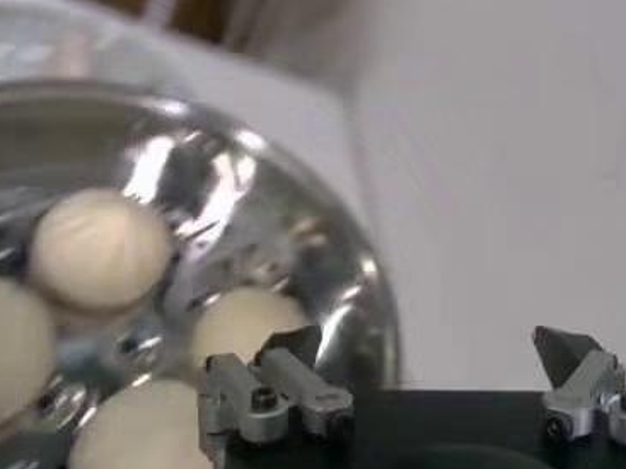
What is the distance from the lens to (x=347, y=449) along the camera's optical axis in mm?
145

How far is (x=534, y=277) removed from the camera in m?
0.487

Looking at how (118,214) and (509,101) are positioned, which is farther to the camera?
(509,101)

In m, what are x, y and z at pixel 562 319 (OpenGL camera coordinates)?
(0.208, -0.072, -0.451)

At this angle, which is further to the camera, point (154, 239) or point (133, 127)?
point (133, 127)

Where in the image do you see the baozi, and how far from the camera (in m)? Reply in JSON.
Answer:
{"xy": [101, 249], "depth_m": 0.362}

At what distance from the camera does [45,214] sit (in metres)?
0.398

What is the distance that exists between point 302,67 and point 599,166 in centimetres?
85.1

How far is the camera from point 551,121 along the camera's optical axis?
502mm

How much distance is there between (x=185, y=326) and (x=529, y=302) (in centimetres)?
29.2

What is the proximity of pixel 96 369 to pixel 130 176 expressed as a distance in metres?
0.143

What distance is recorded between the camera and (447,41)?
68.9 centimetres

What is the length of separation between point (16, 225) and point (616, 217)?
0.424m

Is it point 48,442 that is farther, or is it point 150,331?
point 150,331

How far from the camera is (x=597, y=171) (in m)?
0.442

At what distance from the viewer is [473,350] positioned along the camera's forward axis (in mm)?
541

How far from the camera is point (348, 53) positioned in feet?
3.201

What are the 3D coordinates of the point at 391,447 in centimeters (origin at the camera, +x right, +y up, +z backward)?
(2.0, -5.4, -14.4)
